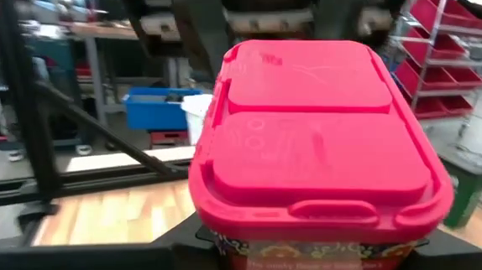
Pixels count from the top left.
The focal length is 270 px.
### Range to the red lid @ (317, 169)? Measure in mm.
50

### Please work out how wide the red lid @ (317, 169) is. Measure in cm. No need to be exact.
5

